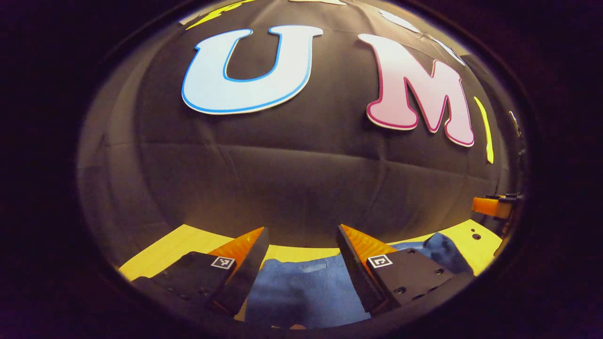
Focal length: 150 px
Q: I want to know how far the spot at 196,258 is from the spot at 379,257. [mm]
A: 117 millimetres
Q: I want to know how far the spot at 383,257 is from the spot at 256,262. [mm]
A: 93 millimetres
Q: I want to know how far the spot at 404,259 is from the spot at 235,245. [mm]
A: 124 millimetres
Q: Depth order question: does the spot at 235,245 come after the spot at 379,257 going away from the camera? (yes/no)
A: Yes
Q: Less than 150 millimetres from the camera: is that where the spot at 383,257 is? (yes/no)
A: Yes
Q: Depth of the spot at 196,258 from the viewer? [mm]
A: 65 millimetres
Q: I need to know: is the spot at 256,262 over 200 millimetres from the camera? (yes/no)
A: No
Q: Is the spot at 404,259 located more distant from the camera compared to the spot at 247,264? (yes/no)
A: No
